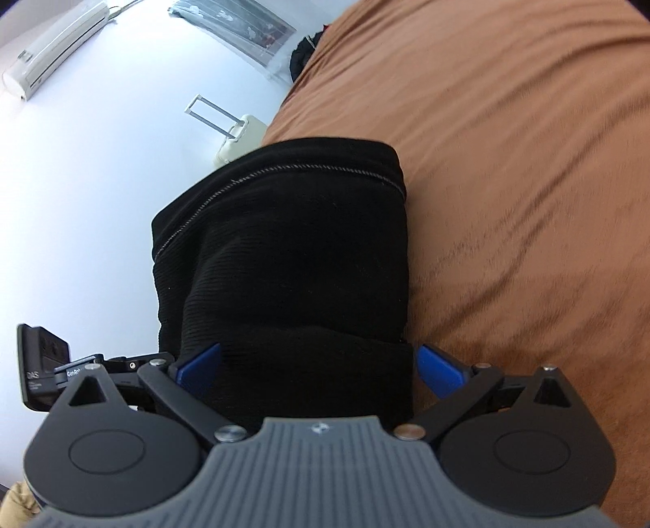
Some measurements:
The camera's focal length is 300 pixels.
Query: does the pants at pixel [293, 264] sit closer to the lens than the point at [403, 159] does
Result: Yes.
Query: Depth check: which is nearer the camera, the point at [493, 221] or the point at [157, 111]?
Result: The point at [493, 221].
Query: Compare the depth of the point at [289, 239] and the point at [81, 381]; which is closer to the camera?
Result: The point at [81, 381].
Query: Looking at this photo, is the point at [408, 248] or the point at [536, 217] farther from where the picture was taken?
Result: The point at [408, 248].
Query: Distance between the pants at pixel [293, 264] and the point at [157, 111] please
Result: 68.3in.
